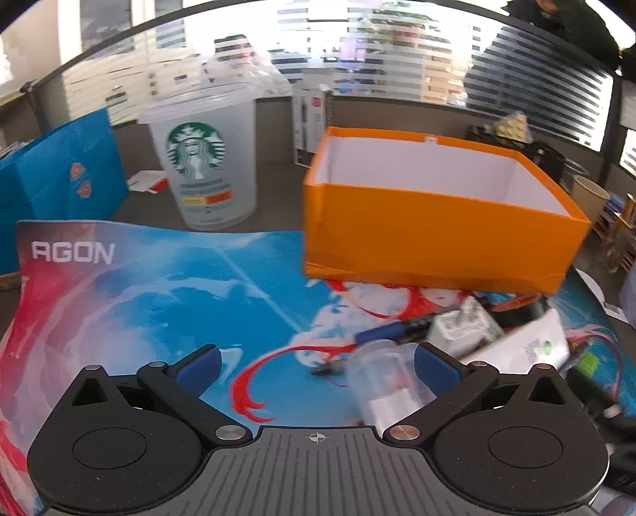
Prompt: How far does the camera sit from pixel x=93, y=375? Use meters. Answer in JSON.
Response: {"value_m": 0.07}

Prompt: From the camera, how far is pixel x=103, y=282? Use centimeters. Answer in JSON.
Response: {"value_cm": 30}

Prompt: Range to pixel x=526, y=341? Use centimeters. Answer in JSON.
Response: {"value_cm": 19}

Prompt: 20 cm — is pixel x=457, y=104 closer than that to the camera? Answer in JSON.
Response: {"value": false}

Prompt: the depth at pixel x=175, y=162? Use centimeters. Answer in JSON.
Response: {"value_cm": 30}

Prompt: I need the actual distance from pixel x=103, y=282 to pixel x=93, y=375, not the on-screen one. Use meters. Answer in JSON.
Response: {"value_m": 0.30}

